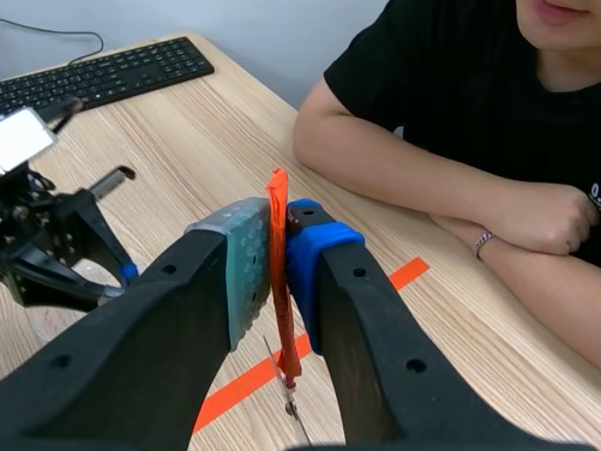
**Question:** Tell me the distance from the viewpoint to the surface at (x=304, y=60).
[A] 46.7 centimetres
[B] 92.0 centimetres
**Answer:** [B]

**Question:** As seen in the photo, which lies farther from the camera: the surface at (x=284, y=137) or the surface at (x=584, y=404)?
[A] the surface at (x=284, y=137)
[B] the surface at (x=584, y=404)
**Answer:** [A]

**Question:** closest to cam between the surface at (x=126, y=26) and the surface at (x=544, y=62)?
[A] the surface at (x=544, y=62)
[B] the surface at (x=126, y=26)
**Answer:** [A]

